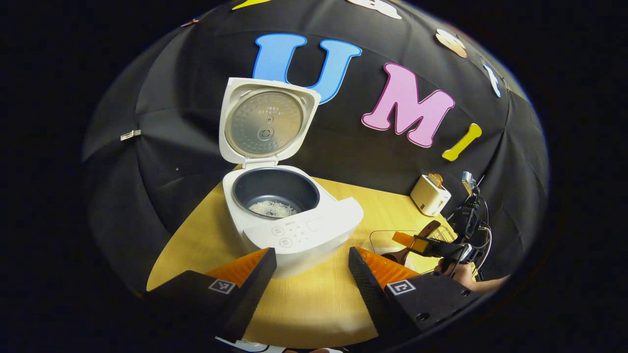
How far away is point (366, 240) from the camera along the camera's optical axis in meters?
0.45

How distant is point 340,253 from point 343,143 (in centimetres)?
43.0

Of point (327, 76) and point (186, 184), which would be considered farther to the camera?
point (186, 184)

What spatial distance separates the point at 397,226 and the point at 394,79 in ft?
2.04

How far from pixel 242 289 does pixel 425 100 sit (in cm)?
69.4

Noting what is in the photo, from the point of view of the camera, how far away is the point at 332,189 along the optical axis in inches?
26.68

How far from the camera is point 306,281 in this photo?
0.950 feet

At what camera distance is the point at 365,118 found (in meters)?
0.49

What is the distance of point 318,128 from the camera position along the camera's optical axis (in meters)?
0.53

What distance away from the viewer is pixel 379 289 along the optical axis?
70 millimetres

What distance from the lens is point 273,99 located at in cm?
30.5

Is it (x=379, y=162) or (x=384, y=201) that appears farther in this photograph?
(x=384, y=201)

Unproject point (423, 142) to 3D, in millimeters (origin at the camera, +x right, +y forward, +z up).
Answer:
(463, 527, 191)

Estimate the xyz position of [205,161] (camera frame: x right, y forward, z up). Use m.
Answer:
(-0.498, 0.592, 0.110)

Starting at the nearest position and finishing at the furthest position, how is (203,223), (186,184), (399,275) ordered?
(399,275) → (203,223) → (186,184)

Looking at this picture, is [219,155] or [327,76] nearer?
[327,76]

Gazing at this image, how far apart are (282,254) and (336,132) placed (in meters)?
0.49

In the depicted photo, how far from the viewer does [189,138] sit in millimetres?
483

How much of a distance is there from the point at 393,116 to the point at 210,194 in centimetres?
72.3

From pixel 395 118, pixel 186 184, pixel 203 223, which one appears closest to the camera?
pixel 203 223

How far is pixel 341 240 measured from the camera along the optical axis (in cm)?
26.3

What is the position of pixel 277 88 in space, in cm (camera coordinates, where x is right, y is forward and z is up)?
(-8.0, 28.6, 23.6)

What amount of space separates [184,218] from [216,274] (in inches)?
31.19
